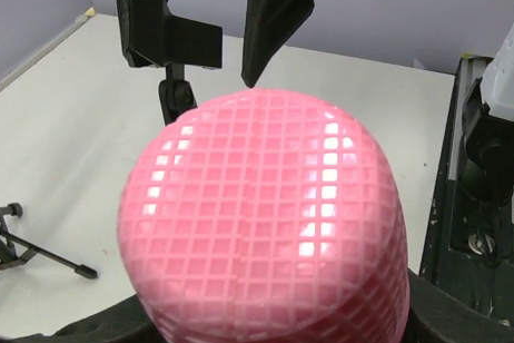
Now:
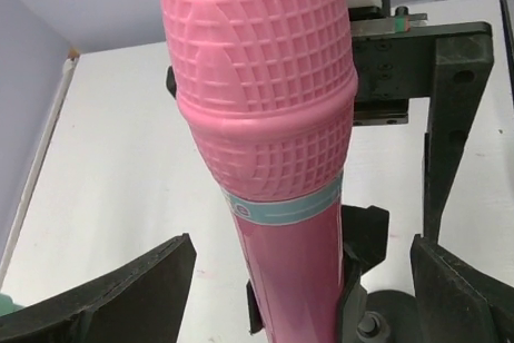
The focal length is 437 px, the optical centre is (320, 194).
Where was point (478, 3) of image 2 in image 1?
[435, 76]
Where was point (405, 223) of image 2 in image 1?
hidden
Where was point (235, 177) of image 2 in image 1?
moved
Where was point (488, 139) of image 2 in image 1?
[414, 167]
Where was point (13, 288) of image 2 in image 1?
out of view
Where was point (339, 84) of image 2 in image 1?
moved
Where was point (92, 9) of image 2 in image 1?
out of view
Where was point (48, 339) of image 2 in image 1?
on the gripper
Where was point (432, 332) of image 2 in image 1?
on the gripper
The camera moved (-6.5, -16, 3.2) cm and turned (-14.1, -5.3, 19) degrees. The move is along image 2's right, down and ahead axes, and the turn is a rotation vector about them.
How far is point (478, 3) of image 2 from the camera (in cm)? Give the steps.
Same point in image 1: (435, 76)
Lens distortion: small
With the camera's turn undone = (435, 76) rotated by (14.1, 5.3, -19) degrees = (424, -98)
Disparity in y = -98 - 3 = -101 px
Pixels from centre = -98 - 194 = -292 px
Depth = (focal length * move down - pixels from centre * move ahead) / disparity = (437 * (-16) - (-292) * 3.2) / (-101) = (-6992 - (-934.4)) / (-101) = -6057.6 / (-101) = 60.0 cm
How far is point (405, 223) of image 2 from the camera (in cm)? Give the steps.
Same point in image 1: hidden, so can't triangulate
Depth by eye: about 50.8 cm
